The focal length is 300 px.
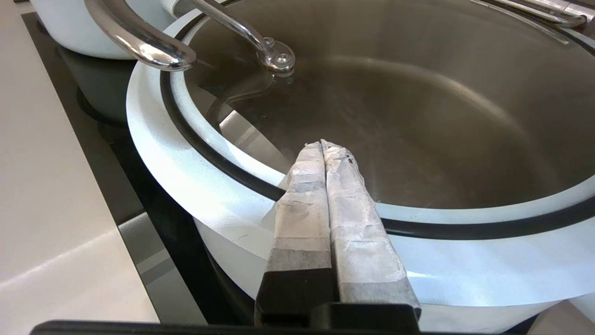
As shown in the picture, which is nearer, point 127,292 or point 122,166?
point 127,292

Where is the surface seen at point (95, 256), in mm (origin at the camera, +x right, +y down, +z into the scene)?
(-137, 60, 200)

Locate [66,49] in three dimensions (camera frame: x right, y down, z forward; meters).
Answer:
(-0.316, -0.163, 0.402)

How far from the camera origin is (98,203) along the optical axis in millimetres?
231

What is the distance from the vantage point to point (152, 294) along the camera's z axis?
190 millimetres

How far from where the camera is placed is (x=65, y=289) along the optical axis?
0.184 metres

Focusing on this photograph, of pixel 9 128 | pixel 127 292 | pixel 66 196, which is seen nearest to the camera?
pixel 127 292

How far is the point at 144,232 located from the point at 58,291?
0.191 feet

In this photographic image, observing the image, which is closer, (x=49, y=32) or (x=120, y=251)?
(x=120, y=251)

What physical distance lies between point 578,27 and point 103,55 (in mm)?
540

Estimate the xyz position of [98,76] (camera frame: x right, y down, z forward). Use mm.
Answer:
(-247, -114, 365)

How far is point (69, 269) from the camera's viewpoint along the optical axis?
0.193 m

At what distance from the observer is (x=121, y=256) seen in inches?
7.98

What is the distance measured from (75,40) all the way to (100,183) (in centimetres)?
27.1

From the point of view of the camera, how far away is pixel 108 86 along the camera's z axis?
35.3 centimetres

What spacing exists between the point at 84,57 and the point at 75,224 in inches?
11.26

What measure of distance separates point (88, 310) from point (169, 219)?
0.076m

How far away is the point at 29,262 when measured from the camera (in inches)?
7.74

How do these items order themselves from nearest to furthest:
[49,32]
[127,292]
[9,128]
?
[127,292], [9,128], [49,32]

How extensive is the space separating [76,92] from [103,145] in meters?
0.111

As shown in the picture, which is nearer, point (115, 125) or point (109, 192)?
point (109, 192)

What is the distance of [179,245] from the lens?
0.216 metres

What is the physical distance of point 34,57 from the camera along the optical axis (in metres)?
0.380
